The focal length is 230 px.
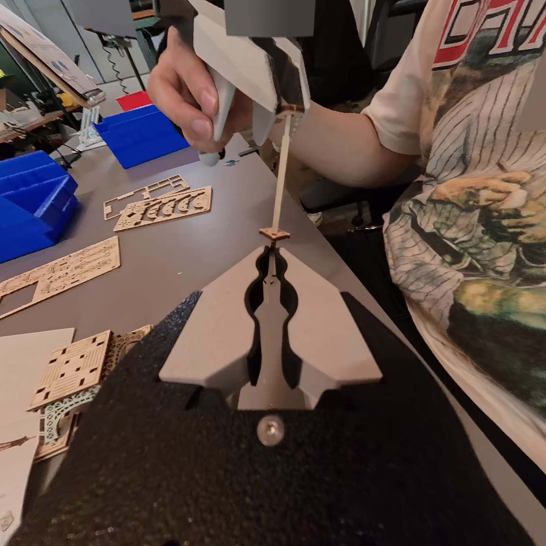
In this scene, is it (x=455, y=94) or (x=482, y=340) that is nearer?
(x=482, y=340)

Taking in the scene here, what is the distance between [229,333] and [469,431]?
0.535 feet

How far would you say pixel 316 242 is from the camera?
11.16 inches

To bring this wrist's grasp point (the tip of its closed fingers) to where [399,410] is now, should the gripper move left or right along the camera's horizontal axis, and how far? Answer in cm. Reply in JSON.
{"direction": "right", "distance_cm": 3.2}

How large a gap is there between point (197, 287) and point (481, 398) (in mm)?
286

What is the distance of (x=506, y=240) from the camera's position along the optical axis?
0.17m

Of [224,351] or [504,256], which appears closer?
[224,351]

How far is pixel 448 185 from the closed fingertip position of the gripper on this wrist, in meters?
0.18

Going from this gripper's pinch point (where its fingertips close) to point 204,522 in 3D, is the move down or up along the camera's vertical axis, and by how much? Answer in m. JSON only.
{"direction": "down", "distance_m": 0.056}

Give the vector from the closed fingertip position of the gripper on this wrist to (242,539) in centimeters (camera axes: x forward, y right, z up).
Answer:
(-11.6, -0.5, -5.7)

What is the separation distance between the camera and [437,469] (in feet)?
0.15

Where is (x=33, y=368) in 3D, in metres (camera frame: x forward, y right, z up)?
(0.210, -0.219, -0.087)

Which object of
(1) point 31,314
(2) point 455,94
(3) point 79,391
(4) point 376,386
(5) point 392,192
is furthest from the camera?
(5) point 392,192

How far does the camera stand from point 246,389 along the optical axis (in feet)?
0.58

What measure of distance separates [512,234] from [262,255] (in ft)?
0.59

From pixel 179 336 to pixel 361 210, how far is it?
1.52 m

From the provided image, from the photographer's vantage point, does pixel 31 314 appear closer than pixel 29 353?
No

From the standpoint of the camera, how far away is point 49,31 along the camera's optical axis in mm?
4562

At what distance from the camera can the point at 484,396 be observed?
0.19 m

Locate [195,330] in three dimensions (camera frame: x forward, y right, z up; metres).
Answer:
(0.079, -0.027, -0.020)

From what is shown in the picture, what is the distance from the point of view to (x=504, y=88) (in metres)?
0.17

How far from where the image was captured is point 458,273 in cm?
19.0

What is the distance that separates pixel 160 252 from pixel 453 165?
353 mm

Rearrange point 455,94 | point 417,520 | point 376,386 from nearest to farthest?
point 417,520, point 376,386, point 455,94

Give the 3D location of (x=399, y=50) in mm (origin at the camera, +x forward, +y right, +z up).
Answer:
(648, 358, 628)

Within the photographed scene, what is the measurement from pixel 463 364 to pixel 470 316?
0.186ft

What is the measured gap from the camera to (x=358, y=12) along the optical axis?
2614 mm
